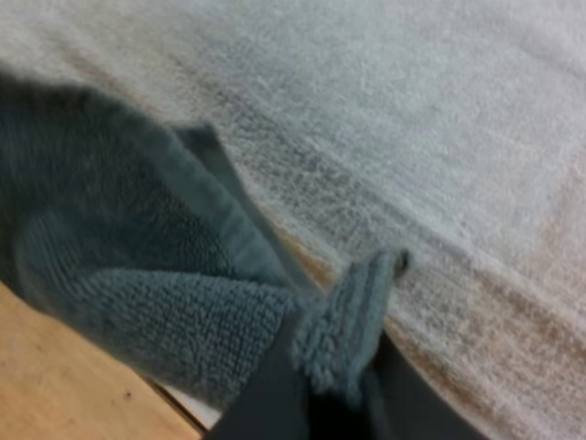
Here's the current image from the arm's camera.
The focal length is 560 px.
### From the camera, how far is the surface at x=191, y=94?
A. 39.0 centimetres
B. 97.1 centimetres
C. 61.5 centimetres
A. 39.0 centimetres

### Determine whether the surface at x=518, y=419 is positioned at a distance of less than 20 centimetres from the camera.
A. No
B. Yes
A. No

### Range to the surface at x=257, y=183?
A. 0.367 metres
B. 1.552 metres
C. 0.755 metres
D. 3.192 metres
A. 0.367 metres

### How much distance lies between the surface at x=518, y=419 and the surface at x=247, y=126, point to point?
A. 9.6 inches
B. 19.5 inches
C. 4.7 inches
A. 9.6 inches

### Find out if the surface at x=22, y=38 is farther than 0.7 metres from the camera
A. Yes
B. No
B. No

